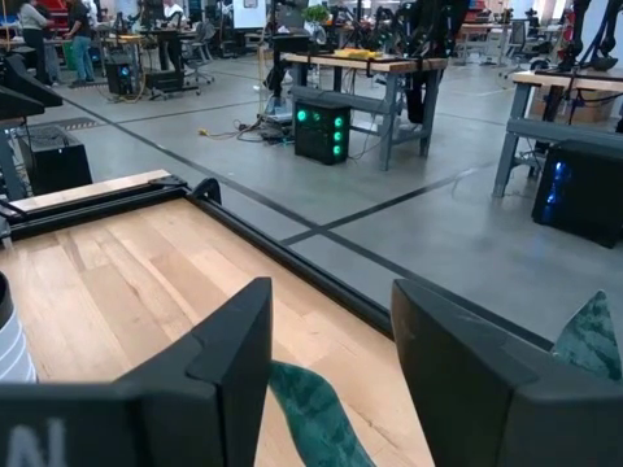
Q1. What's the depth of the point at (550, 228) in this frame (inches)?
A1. Somewhere near 106.1 inches.

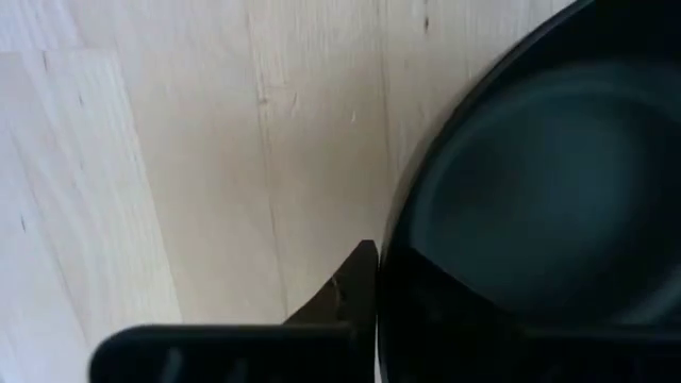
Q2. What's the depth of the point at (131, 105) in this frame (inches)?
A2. Somewhere near 4.9 inches.

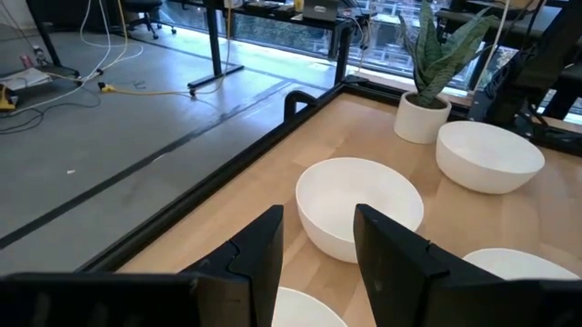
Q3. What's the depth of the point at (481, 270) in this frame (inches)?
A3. Somewhere near 2.4 inches.

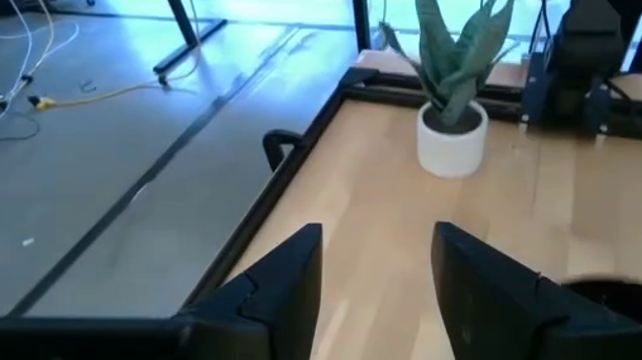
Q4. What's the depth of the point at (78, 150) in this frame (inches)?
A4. Somewhere near 93.0 inches.

